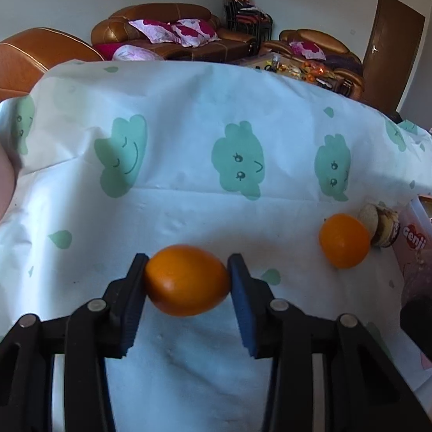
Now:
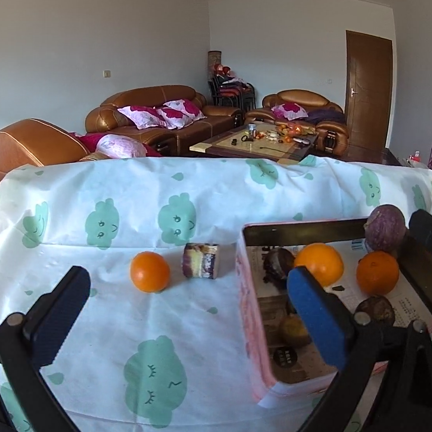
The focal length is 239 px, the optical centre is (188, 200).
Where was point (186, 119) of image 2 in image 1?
[201, 39]
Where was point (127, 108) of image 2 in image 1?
[140, 21]
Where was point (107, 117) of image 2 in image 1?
[117, 29]
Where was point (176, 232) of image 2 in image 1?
[332, 182]
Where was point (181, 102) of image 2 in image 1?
[196, 21]
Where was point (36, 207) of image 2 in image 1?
[117, 123]
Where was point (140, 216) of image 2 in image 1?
[292, 154]
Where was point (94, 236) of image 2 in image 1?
[230, 177]
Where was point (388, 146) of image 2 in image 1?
[398, 111]
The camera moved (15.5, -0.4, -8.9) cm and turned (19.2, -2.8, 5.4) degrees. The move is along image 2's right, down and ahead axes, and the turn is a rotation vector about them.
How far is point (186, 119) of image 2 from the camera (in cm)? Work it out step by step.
Same point in image 1: (201, 39)
Lens distortion: too large to triangulate
Depth by eye ≈ 272.6 cm
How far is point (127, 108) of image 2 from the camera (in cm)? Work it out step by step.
Same point in image 1: (140, 21)
Lens distortion: too large to triangulate
Depth by eye ≈ 234.9 cm
